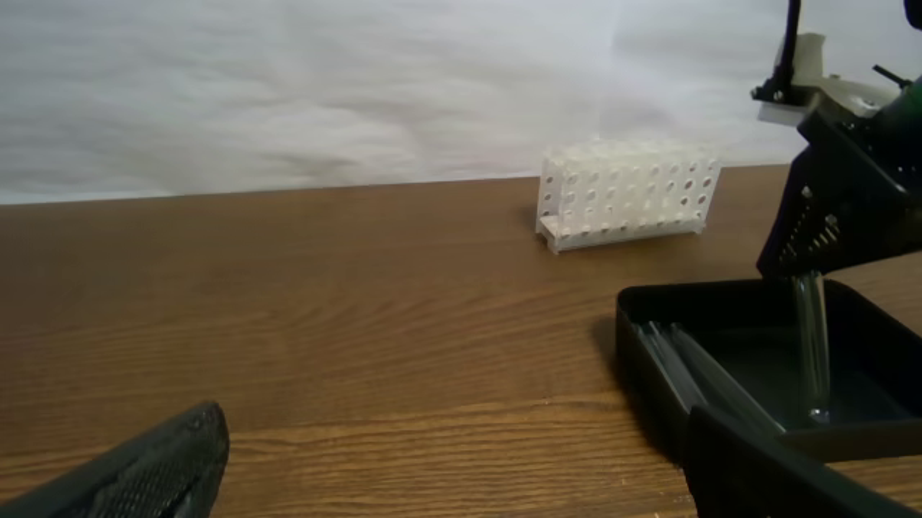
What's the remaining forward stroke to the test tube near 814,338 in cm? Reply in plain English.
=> The test tube near 814,338 is 18.4 cm ahead.
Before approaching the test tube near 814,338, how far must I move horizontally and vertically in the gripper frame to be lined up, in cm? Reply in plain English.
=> Move the gripper 21.9 cm to the right and 10.1 cm down.
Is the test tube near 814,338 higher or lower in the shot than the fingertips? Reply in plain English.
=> The test tube near 814,338 is higher in the shot.
